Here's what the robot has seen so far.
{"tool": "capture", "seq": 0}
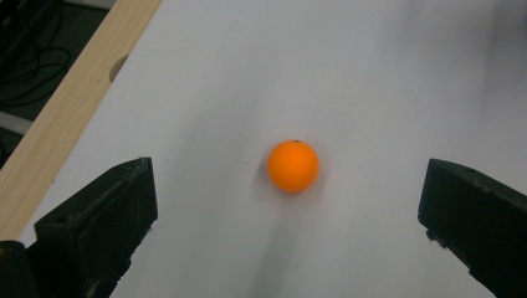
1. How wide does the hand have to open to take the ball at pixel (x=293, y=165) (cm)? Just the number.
3.9
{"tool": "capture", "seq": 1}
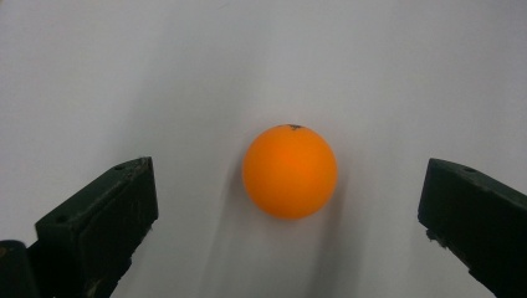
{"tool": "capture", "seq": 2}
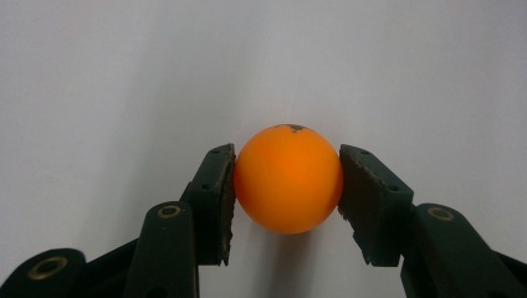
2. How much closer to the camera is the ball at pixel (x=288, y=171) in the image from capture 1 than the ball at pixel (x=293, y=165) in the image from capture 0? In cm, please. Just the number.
9.4
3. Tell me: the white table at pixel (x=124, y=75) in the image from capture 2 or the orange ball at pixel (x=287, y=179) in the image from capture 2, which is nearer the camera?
orange ball
